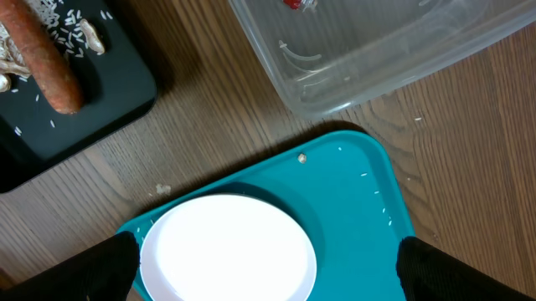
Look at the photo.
Pointing the fingers straight at the orange sausage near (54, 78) calls for a shift of 0.172 m to the left and 0.030 m up.
Relative to the jaws, the side-to-side position of the teal tray near (336, 191) is 0.070 m to the right.
The forward offset of the black tray near (114, 75) from the gripper's fingertips along the gripper's pointing direction is 0.173 m.
The gripper's remaining advance to be level with the orange sausage is 0.148 m.
